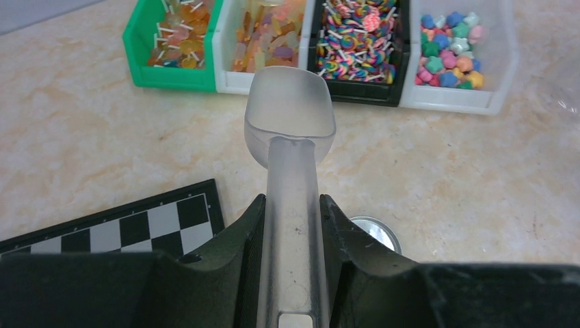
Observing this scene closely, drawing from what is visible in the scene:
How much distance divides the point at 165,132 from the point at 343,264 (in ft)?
1.314

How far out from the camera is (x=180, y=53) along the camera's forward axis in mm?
425

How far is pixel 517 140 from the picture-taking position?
1.243ft

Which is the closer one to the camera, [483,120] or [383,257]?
[383,257]

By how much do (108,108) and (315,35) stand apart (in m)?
0.321

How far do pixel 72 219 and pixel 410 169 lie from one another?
0.439m

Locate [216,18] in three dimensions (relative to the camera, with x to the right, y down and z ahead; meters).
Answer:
(-0.101, -0.188, 0.378)

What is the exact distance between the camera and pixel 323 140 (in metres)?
0.170

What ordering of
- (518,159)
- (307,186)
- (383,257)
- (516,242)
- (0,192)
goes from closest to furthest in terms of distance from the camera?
(383,257), (307,186), (516,242), (518,159), (0,192)

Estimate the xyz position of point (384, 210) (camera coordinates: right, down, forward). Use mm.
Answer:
(109, 57, 359)

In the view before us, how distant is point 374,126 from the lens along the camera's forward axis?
0.399 metres

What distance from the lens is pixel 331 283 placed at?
9.2 centimetres

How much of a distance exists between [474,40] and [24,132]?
2.166 ft

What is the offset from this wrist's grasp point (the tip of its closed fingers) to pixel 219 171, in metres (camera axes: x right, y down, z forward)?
(-0.099, -0.009, 0.241)

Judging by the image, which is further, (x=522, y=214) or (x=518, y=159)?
(x=518, y=159)

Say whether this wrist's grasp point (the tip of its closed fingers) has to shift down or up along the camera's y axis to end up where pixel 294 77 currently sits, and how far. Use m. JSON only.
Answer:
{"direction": "up", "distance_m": 0.076}

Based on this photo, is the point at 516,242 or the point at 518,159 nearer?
the point at 516,242

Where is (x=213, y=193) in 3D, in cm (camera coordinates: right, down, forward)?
(-9.9, 3.5, 35.9)

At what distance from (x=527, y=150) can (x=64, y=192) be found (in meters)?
0.610

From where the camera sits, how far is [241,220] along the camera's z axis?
10.9 cm

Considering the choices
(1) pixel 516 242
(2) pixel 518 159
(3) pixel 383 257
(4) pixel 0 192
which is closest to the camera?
(3) pixel 383 257

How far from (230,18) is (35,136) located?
333 mm

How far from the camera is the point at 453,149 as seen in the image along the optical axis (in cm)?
38.0

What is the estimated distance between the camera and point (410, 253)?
1.114ft

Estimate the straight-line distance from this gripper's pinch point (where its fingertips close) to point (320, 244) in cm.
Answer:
3.6

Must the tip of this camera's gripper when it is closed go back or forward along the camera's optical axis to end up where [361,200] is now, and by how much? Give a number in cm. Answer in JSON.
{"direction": "forward", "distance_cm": 21.5}

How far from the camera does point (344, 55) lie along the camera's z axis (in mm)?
403
